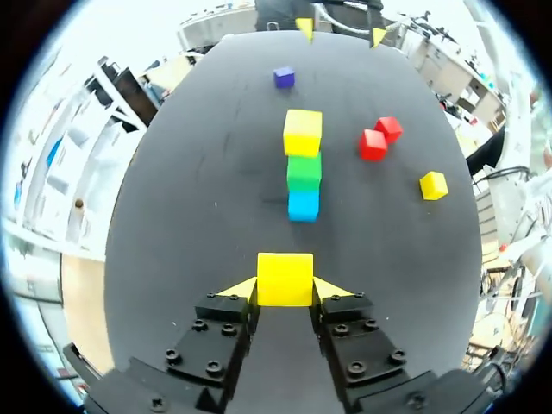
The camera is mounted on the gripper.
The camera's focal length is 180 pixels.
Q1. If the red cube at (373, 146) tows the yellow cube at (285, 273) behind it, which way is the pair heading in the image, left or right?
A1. right

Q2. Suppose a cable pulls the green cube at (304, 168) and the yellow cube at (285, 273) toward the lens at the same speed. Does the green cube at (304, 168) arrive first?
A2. no

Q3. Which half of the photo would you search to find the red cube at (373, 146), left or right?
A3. right

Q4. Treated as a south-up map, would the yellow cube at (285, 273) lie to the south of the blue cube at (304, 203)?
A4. no

